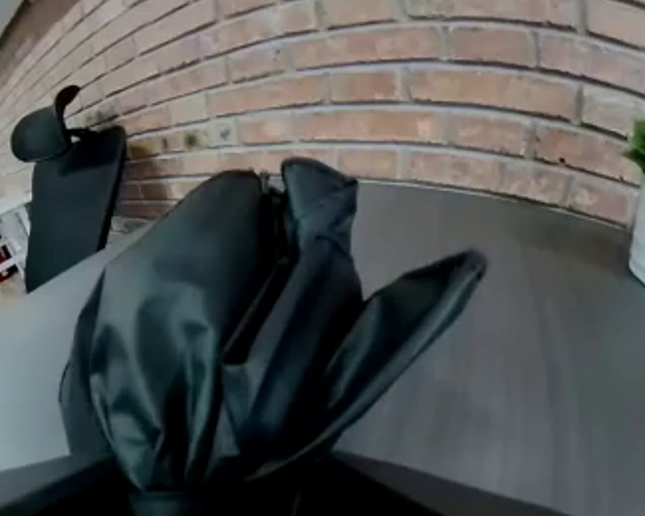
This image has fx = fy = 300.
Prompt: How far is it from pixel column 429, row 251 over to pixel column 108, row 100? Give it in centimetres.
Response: 80.5 centimetres

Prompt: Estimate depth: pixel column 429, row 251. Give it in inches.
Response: 12.3 inches

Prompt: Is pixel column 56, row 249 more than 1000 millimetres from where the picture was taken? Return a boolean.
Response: false

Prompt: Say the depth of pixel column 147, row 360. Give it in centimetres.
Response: 6.8 centimetres

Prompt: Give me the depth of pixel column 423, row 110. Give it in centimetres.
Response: 42.7 centimetres

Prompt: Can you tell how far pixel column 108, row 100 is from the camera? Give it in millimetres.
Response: 599 millimetres

